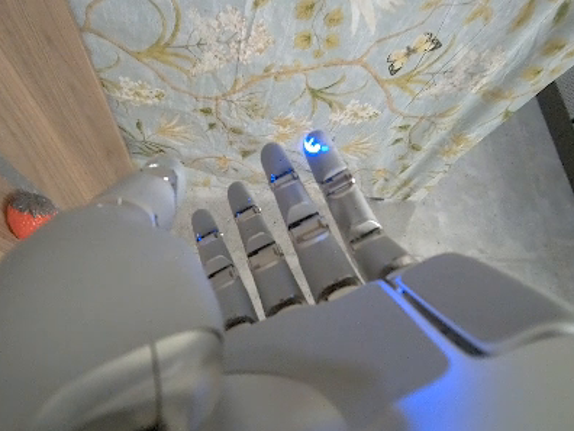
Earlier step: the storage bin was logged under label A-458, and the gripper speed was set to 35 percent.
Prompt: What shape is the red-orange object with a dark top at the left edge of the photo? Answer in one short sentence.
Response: It is rounded, a bit like a strawberry.

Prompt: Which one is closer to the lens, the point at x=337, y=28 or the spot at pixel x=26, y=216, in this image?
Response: the spot at pixel x=26, y=216

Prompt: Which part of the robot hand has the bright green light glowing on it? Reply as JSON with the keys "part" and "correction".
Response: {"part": "a fingertip", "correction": "The bright light is blue, not green."}

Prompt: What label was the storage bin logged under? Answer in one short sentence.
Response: The storage bin was logged under label A-458.

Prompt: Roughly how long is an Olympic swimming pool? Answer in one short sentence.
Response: An Olympic swimming pool is 50 metres long.

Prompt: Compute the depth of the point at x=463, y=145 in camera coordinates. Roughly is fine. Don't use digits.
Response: seven hundred eighty-seven millimetres

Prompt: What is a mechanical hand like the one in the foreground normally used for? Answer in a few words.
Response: Grasping and handling objects.

